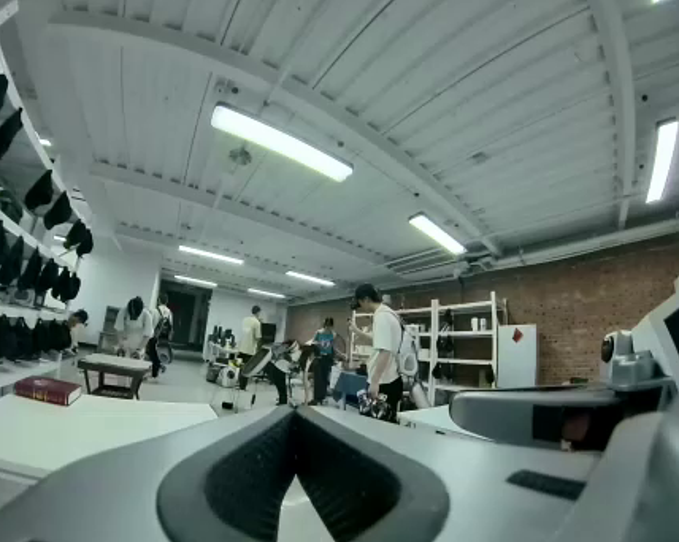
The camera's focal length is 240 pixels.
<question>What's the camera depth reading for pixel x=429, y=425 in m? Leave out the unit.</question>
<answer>1.09</answer>
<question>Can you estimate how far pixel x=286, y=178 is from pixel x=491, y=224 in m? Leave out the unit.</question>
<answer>2.89</answer>
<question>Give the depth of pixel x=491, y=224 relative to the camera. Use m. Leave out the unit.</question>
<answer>3.33</answer>
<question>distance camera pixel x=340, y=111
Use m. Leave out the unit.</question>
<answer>1.69</answer>
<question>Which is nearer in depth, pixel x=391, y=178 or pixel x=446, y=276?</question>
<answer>pixel x=391, y=178</answer>
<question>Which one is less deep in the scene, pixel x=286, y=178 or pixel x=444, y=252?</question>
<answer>pixel x=286, y=178</answer>
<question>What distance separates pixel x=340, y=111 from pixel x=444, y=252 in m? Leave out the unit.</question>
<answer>3.11</answer>
